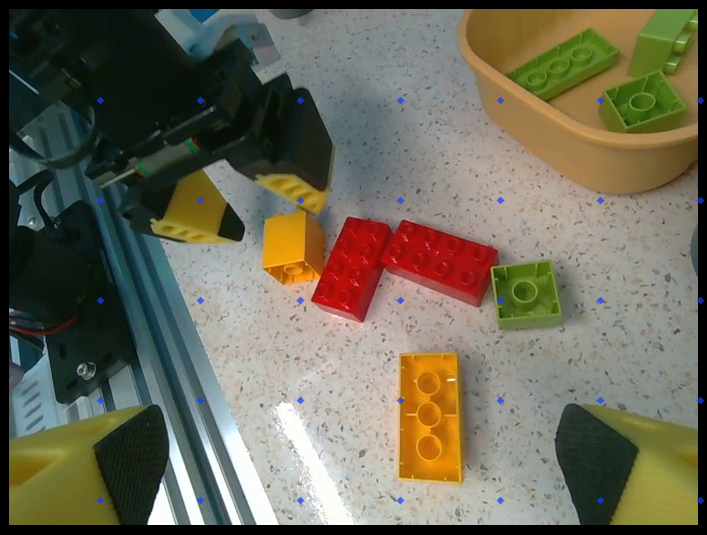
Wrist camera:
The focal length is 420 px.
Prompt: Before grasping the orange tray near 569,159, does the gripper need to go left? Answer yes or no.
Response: no

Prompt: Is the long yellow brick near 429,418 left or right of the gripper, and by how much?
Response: Close to 1.4 in right.

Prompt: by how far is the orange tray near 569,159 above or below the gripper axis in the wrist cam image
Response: Nudge it 0.9 in up.

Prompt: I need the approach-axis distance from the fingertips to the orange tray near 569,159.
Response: 6.9 in or so.

